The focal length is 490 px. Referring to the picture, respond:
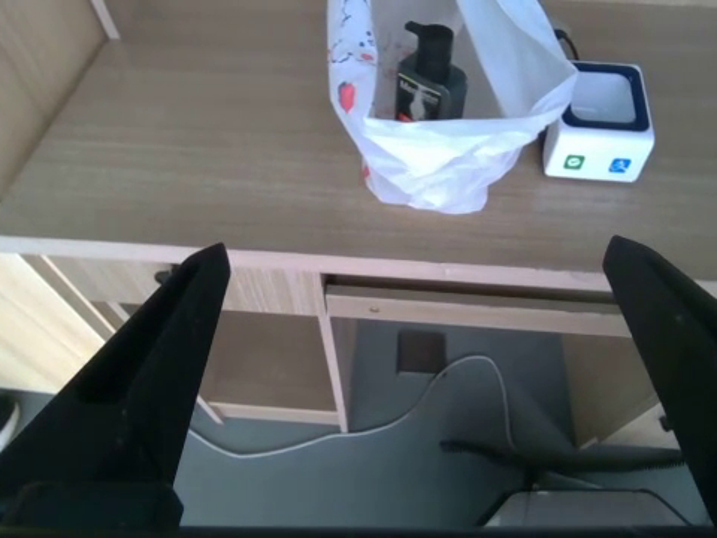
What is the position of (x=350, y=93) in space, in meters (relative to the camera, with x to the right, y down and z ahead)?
(-0.007, -0.143, 0.397)

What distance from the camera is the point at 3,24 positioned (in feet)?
1.621

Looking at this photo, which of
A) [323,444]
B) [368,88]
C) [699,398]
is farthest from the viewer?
[323,444]

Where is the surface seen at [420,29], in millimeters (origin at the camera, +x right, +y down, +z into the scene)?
(54, -210, 422)

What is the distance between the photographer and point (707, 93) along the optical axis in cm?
60.0

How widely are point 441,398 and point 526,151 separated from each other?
674mm

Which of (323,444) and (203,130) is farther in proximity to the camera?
(323,444)

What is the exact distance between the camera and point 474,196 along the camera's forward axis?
17.97 inches

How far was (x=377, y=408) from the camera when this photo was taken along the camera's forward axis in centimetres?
104.9

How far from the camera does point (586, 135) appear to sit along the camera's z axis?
457mm

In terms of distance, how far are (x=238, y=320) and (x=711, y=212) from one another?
87.1 cm

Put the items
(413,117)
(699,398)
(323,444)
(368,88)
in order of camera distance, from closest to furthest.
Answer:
(699,398) → (368,88) → (413,117) → (323,444)

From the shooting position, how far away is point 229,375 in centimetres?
99.3

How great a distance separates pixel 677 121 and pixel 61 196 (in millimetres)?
693

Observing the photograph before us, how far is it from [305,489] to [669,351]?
0.976 m

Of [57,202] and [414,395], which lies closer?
[57,202]

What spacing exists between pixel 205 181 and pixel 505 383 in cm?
83.0

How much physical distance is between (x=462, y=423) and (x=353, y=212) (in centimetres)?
70.8

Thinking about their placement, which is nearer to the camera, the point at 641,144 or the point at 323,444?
the point at 641,144

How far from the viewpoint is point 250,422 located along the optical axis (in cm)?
104.0

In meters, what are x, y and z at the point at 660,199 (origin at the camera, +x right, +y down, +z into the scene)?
(0.313, -0.072, 0.492)

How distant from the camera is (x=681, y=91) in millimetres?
599

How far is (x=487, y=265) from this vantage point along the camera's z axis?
1.459 ft
